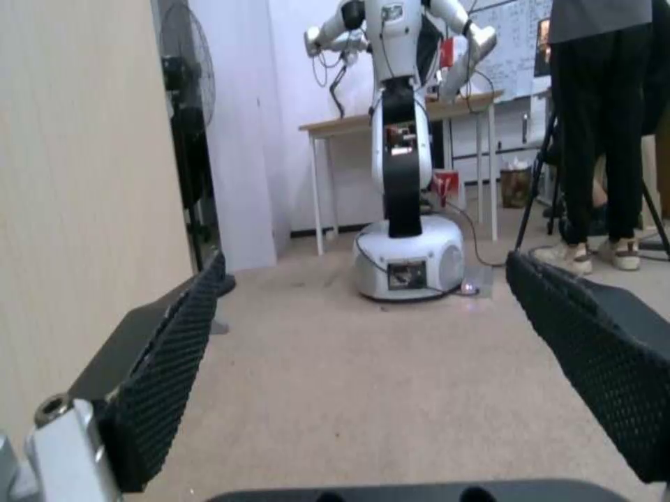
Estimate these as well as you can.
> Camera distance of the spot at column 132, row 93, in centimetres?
116.3 centimetres
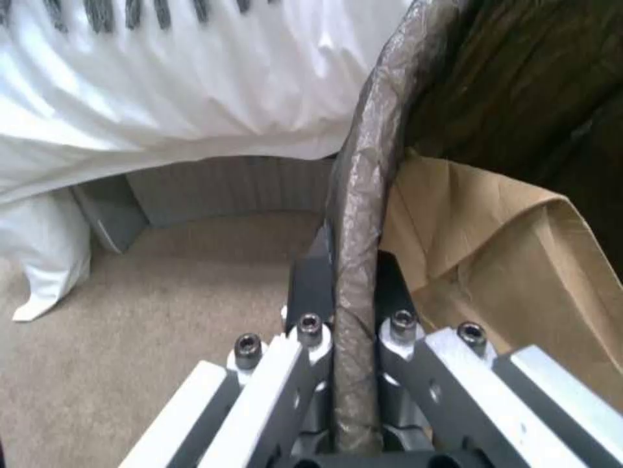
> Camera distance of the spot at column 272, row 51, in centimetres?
41.8 centimetres
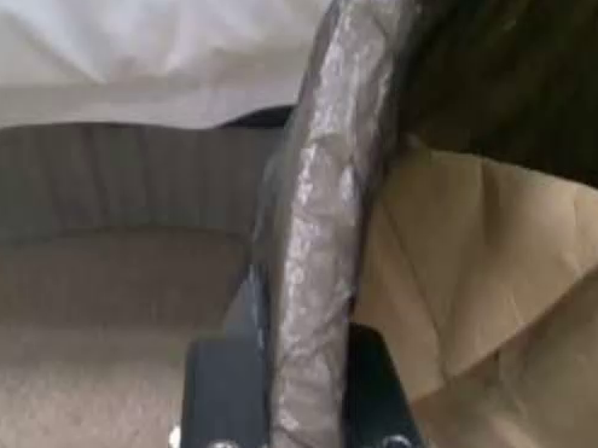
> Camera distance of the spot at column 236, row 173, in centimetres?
71.1 centimetres
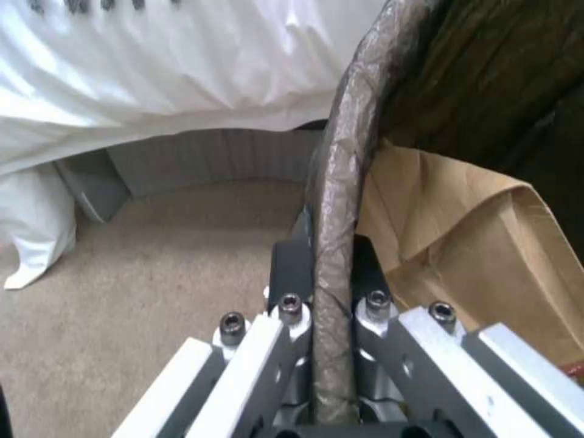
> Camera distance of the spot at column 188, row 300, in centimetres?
61.4 centimetres
